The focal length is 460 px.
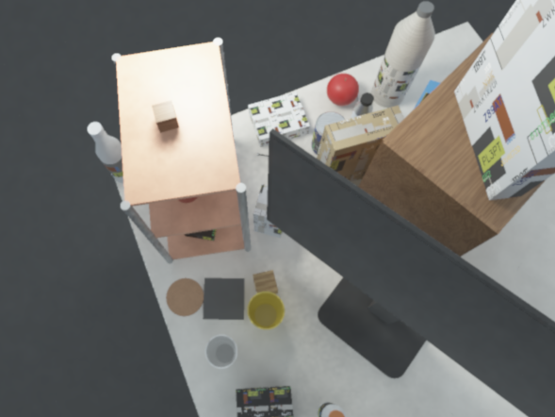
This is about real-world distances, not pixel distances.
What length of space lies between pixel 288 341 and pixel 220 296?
0.183m

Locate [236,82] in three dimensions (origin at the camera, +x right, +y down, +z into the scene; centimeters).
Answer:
(-19.3, -59.6, 216.6)

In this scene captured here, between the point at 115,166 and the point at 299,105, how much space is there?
0.489 meters

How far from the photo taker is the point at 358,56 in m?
2.232

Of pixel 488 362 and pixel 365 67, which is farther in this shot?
pixel 365 67

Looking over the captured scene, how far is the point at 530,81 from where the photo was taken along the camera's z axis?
1.997 ft

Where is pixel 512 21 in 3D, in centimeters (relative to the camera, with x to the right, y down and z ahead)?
(30.3, -24.4, 62.8)

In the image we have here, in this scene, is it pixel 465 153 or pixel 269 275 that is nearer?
pixel 465 153

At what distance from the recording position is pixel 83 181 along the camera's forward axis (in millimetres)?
1972

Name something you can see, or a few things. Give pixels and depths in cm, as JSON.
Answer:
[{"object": "cube", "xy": [165, 116], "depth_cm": 74.5}, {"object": "cup", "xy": [220, 351], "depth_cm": 102.2}, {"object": "bottle", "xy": [332, 416], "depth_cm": 87.5}, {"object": "monitor", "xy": [436, 302], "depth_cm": 72.5}]

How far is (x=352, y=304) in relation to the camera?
3.484 ft

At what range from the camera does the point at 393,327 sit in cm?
104.8

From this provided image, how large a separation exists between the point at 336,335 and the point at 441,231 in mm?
350

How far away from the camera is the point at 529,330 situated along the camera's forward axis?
0.599 metres

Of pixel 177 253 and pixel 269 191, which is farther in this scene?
pixel 177 253

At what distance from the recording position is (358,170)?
3.647 feet

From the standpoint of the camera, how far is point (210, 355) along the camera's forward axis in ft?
3.157

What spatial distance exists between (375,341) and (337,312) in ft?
0.323
